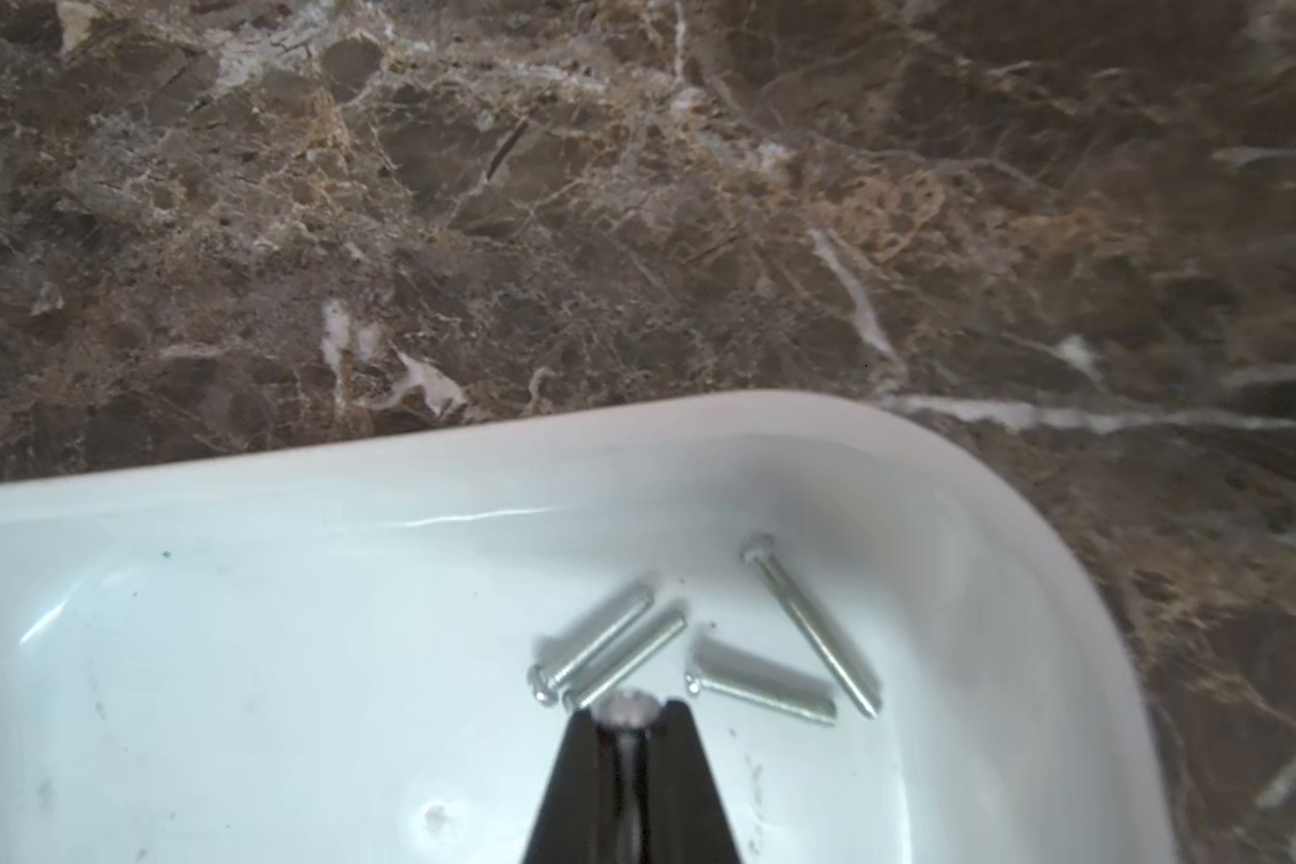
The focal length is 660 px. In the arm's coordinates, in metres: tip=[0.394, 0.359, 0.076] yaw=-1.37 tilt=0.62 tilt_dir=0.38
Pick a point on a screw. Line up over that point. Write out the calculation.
Screw: pixel (626, 608)
Where the gripper would land: (651, 645)
Error right in the image ≈ -0.006 m
Error up in the image ≈ 0.007 m
Image right, in the arm's axes = (cos(yaw), sin(yaw)) = (cos(-1.37), sin(-1.37)) = (0.199, -0.980)
Image up, in the arm's axes = (-sin(yaw), cos(yaw)) = (0.980, 0.199)
Move = error right × image right + error up × image up = -0.006 × (0.199, -0.980) + 0.007 × (0.980, 0.199) = (0.006, 0.007) m
Target = tip + move = (0.394, 0.359) + (0.006, 0.007) = (0.400, 0.366) m
Length of the move = √(0.006² + 0.007²) = 0.009 m
Lined up to begin with (within 0.02 m)? 0.009 < 0.02, so yes
